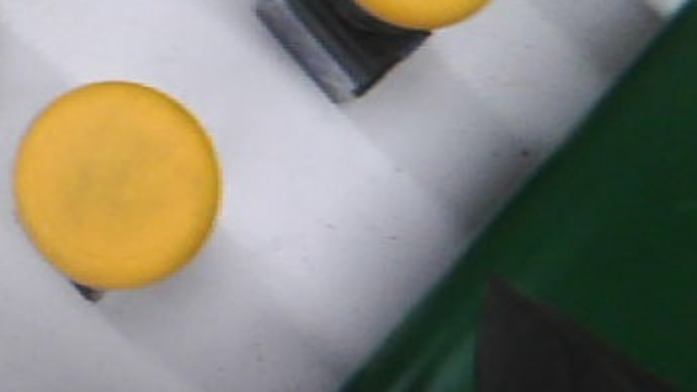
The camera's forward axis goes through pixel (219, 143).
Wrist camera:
Q: Give the yellow button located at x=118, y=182's coordinates in the camera frame, in mm, with axes x right, y down, z forward.
A: [-18, 7, 180]
